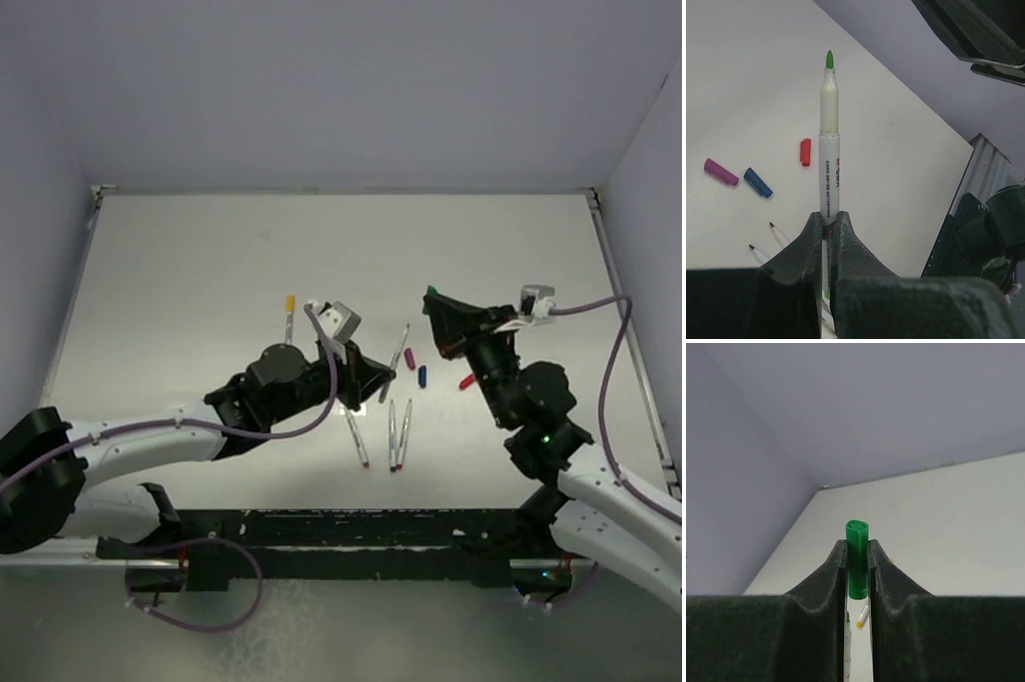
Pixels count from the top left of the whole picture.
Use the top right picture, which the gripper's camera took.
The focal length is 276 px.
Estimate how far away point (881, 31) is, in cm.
60.2
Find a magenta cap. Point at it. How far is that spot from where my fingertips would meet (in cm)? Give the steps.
Where the fingertips would meet: pixel (831, 218), depth ≈ 14.8 cm
Magenta cap: pixel (720, 171), depth ≈ 31.1 cm
Forward = object depth - fingertip depth = 31.1 - 14.8 = 16.3 cm
Right of the fingertips ≈ -13.4 cm
Down from the fingertips ≈ -2.5 cm
Straight-line distance = √(forward² + right² + down²) = √(16.3² + (-13.4)² + (-2.5)²) = 21.2 cm
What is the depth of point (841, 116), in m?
0.460
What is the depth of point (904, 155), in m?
0.484
